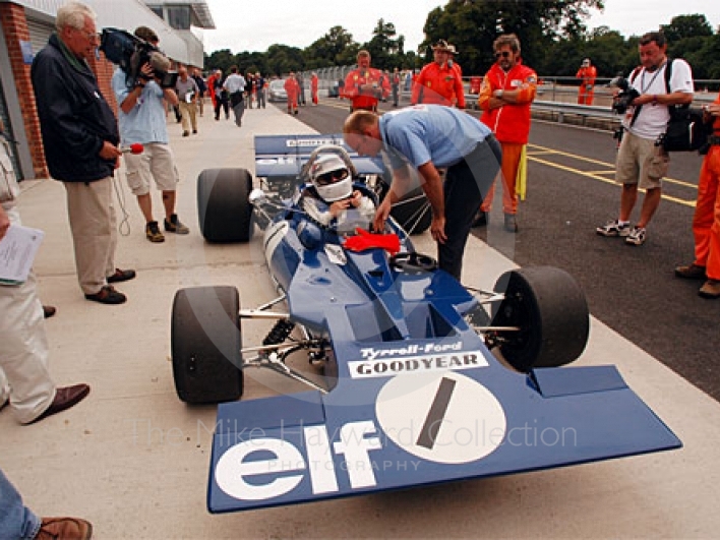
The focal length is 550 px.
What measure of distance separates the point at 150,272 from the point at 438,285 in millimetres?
2835

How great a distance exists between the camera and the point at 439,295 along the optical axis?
294cm

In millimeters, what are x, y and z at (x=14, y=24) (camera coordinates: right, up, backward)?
(-4981, 3535, -7814)

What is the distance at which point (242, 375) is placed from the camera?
108 inches

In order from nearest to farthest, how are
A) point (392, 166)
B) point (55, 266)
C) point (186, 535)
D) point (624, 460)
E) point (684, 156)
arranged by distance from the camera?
point (186, 535) < point (624, 460) < point (392, 166) < point (55, 266) < point (684, 156)

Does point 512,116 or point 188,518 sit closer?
point 188,518

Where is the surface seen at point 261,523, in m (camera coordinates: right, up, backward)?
(-0.39, -1.00, -2.16)

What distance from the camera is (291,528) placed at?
6.98 ft

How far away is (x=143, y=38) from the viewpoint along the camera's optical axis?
500 cm

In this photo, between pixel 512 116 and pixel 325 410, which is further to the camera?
pixel 512 116

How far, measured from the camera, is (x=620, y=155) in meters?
5.46

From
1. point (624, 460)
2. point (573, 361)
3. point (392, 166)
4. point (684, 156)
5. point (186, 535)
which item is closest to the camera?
point (186, 535)

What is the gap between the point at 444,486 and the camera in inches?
91.9

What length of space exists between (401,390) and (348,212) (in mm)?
1605

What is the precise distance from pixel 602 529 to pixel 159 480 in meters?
1.83

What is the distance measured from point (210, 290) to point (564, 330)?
1.85 metres

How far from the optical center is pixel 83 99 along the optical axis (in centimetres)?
360

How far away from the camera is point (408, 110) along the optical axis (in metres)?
3.35

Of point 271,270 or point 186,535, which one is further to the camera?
point 271,270

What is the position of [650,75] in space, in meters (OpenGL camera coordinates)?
(2.65, 1.77, -5.05)

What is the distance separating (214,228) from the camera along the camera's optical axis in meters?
5.27

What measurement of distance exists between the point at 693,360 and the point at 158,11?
45083 millimetres

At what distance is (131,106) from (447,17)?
4890cm
